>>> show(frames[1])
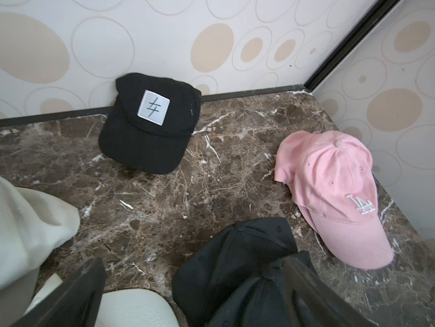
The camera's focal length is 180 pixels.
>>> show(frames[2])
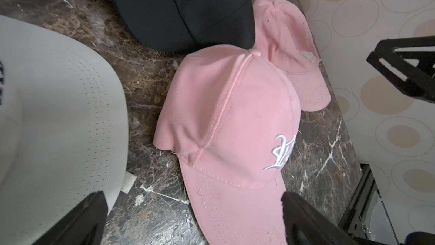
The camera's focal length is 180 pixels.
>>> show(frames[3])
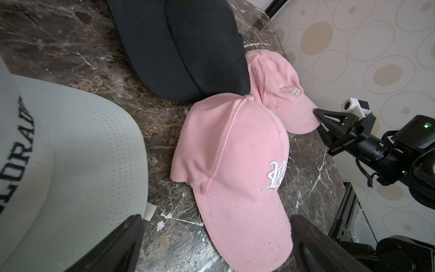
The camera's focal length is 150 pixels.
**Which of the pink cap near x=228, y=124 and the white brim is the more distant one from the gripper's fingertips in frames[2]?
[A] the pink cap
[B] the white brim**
[B] the white brim

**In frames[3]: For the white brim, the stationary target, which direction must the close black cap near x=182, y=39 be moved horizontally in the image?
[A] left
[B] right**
[A] left

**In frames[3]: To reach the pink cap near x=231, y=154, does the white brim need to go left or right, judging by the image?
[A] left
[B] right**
[B] right

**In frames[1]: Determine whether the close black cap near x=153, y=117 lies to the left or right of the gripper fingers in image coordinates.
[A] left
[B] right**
[A] left

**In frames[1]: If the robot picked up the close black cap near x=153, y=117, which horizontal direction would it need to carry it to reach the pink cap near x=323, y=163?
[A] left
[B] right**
[B] right

